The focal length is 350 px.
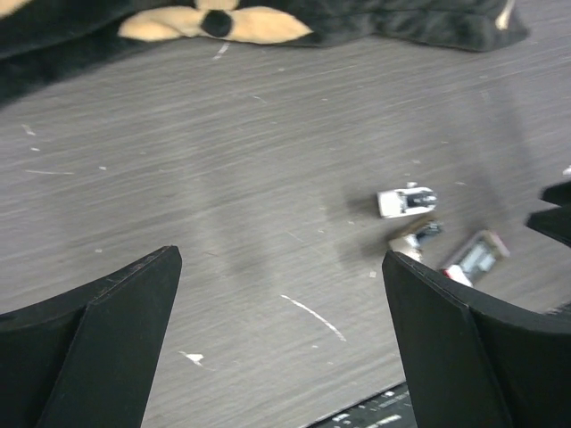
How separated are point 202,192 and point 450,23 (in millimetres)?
315

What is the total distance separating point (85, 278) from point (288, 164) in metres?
0.211

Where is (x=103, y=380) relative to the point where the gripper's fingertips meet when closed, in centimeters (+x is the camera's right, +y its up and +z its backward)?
(-4.4, -2.5, 6.2)

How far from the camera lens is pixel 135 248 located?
0.310 metres

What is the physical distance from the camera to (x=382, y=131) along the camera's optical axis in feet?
1.241

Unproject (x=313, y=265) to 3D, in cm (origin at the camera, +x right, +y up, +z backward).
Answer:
(2.7, -4.9, -34.7)

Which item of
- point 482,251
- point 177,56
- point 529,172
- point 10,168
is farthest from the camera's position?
point 529,172

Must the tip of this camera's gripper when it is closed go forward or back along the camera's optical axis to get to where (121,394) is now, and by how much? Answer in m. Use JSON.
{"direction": "back", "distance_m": 0.052}

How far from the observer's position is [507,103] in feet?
1.384

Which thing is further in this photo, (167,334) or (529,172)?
(529,172)

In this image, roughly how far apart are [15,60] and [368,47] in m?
0.330

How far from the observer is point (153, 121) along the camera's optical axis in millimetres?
323

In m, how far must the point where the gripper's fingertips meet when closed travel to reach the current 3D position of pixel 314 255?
0.202

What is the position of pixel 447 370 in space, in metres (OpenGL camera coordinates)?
(0.043, -0.041, -0.091)

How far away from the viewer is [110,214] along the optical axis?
30.7 centimetres

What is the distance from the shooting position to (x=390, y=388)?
1.165 ft

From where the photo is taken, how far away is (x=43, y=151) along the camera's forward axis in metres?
0.299

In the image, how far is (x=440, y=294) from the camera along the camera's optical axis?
0.313ft

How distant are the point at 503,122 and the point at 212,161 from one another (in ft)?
1.145

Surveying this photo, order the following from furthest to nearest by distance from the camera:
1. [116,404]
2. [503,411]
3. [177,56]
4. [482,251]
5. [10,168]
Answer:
[482,251], [177,56], [10,168], [116,404], [503,411]

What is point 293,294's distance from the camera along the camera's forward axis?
1.115 ft

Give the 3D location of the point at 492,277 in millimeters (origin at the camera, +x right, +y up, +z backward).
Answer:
(236, -71, -396)

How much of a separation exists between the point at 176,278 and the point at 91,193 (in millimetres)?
208

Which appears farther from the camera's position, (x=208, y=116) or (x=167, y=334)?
(x=208, y=116)

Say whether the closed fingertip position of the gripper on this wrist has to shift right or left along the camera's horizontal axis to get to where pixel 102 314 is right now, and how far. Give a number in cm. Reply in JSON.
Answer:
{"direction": "left", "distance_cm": 4.3}

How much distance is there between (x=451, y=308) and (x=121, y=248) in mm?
288

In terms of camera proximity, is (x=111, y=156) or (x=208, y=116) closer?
(x=111, y=156)
